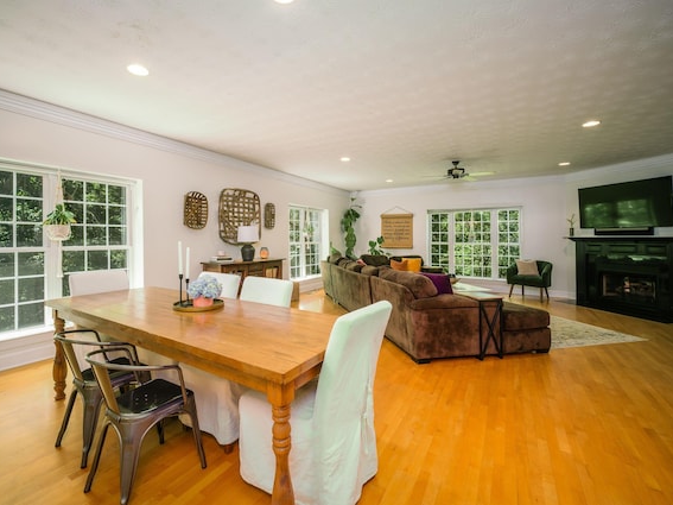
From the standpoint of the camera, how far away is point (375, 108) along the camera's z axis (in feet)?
10.4

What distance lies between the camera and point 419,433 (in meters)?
2.06

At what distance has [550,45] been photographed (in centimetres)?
220

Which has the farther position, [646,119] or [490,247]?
[490,247]

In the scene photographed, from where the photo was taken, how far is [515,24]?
1.97m

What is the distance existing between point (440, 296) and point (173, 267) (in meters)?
3.37

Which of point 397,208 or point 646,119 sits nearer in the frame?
point 646,119

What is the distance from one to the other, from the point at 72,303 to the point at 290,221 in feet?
15.3

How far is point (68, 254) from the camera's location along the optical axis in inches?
127

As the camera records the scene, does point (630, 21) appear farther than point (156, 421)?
Yes

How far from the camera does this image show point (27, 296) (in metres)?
2.96

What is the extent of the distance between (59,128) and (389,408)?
13.2ft

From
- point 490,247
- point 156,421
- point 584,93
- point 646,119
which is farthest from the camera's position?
point 490,247

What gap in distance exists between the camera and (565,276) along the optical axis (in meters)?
6.58

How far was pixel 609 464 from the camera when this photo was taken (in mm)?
1818

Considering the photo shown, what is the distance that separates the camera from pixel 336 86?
2675 mm

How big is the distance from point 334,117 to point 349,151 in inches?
51.6

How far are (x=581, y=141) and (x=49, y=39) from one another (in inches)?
221

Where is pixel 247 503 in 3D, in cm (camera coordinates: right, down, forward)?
(-42, 118, 146)

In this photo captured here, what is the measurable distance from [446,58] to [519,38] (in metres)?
0.44

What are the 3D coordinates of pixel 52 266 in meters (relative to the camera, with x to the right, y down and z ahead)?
(-2.93, 0.15, 3.08)

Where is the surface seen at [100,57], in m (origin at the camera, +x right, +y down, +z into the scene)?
(-1.70, -1.40, 2.17)

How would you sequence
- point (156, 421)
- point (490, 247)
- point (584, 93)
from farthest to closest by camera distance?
point (490, 247)
point (584, 93)
point (156, 421)
